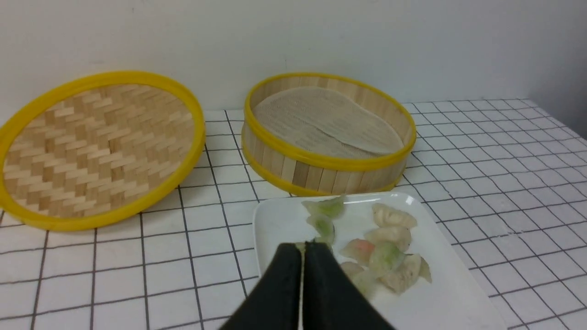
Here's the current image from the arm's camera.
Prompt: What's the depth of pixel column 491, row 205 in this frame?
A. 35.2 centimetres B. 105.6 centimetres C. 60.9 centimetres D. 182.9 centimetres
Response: C.

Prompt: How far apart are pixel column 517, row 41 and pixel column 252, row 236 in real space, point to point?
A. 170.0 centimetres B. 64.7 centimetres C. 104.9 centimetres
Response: B.

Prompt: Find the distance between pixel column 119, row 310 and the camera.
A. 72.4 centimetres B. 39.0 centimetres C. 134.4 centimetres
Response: B.

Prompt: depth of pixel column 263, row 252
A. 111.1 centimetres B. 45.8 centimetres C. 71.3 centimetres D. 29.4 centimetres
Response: B.

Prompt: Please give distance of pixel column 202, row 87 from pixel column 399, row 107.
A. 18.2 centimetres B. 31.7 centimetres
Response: B.

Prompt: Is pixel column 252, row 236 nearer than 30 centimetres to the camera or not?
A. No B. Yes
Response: A.

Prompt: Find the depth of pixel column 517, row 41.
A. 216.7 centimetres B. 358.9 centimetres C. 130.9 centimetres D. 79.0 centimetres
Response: D.

